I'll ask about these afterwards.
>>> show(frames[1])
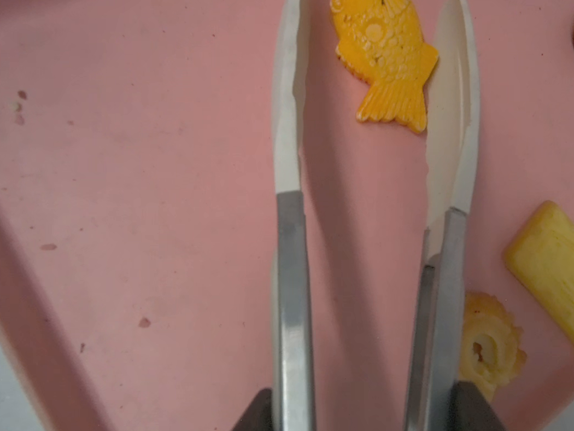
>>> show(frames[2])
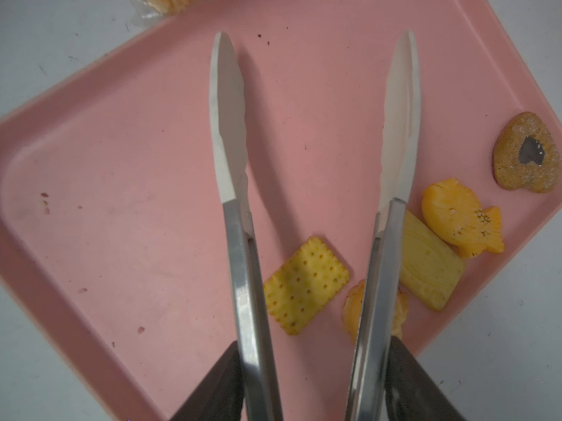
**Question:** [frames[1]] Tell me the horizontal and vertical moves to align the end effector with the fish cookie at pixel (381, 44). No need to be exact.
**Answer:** right 0.01 metres, up 0.07 metres

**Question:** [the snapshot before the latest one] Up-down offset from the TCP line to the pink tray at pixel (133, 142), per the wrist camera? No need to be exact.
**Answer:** up 0.05 metres

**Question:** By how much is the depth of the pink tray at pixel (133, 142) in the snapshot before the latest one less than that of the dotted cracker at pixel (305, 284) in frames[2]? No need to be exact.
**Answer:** 0.03 metres

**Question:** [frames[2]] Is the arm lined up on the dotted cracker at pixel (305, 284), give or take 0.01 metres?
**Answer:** no

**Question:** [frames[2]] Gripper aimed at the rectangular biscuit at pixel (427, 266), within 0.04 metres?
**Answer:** no

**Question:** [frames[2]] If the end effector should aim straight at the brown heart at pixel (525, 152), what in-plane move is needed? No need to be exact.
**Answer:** right 0.20 metres, up 0.04 metres

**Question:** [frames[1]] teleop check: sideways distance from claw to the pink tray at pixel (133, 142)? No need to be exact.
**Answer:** left 0.08 metres

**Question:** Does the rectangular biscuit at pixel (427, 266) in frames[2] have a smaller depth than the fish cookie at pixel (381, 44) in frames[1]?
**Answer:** no

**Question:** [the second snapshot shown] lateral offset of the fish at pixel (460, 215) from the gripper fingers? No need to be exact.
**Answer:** right 0.12 metres

